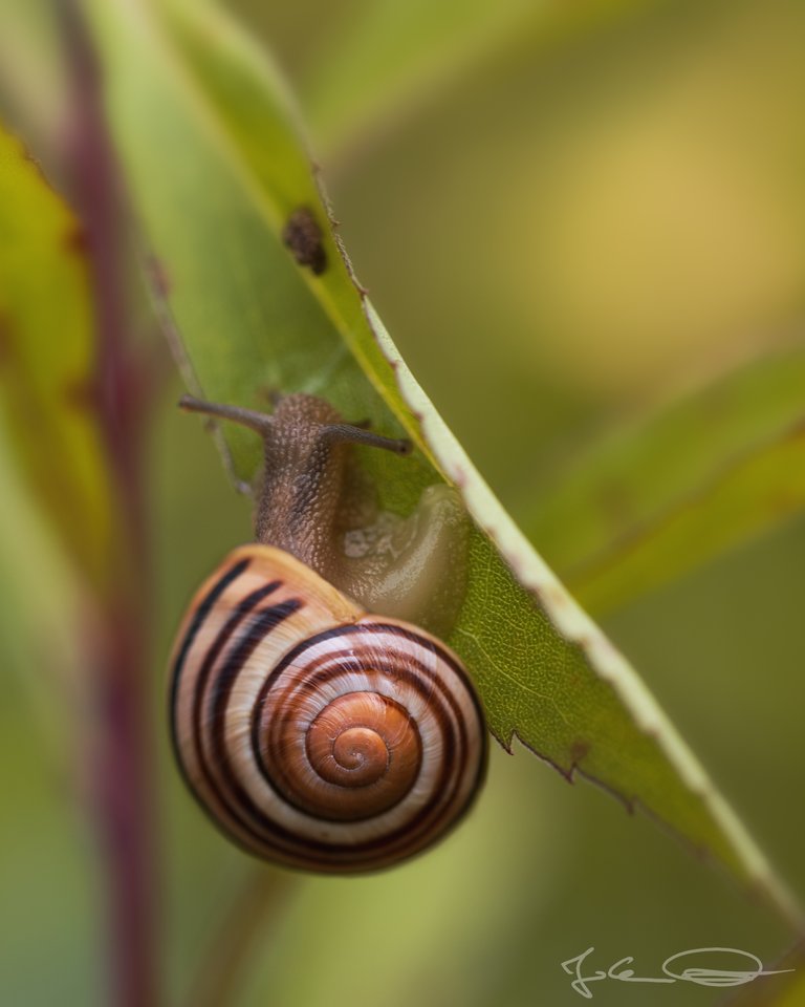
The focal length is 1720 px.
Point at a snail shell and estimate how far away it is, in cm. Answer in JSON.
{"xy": [319, 721], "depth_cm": 10.5}
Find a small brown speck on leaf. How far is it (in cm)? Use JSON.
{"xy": [305, 240], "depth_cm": 10.0}
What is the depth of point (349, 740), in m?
0.10
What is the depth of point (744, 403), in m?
0.12
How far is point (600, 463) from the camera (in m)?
0.12
